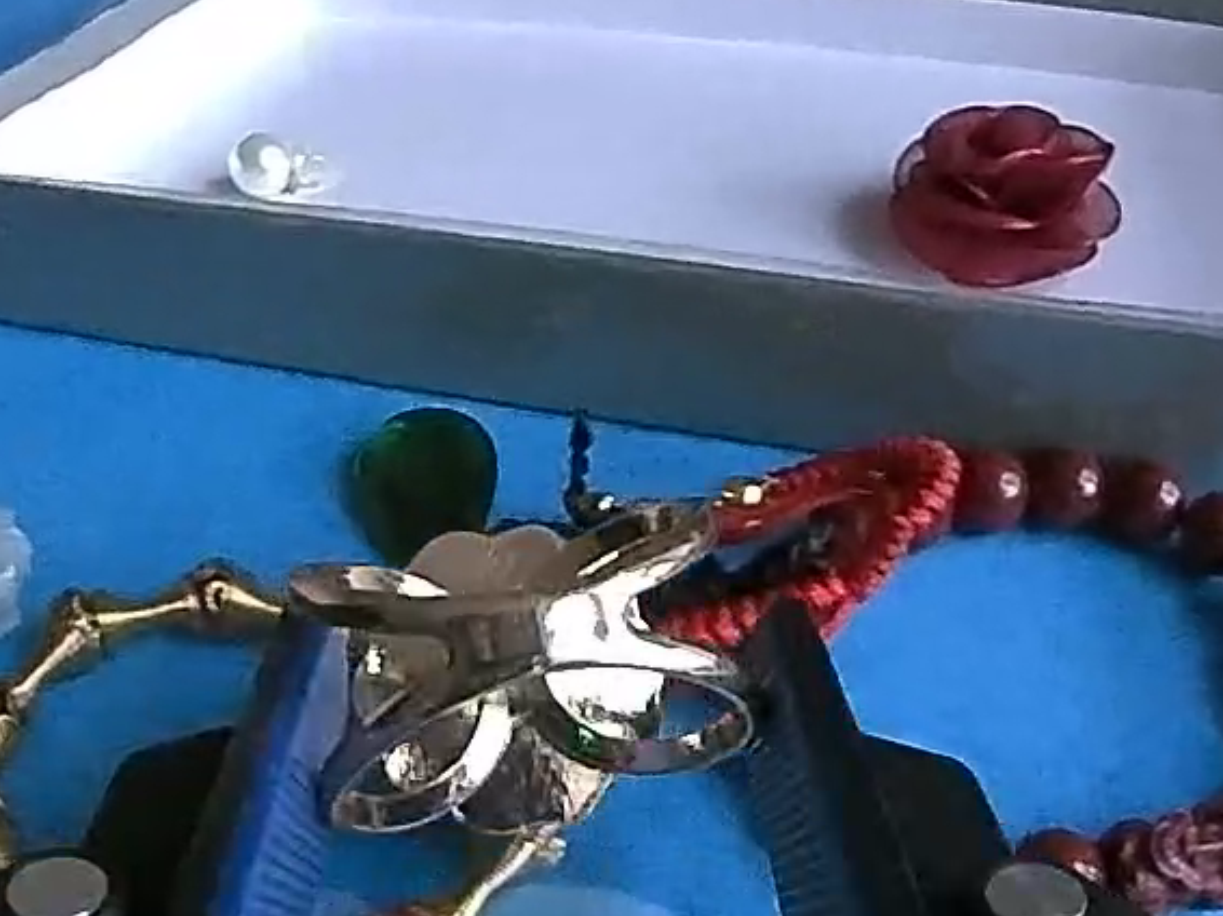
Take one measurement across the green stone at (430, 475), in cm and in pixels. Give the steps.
Actual size ≈ 2.3 cm
Edges: (348, 509), (494, 449)
Apparent size = √((494 − 348)² + (509 − 449)²) = 158 px
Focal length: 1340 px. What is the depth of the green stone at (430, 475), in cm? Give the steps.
Distance = focal length × actual size ÷ apparent size = 1340 × 2.3 ÷ 158 = 19.5 cm
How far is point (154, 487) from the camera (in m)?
0.198
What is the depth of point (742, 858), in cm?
13.7
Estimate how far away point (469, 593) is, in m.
0.128
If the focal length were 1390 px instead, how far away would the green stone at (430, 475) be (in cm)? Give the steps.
Distance = focal length × actual size ÷ apparent size = 1390 × 2.3 ÷ 158 = 20.2 cm
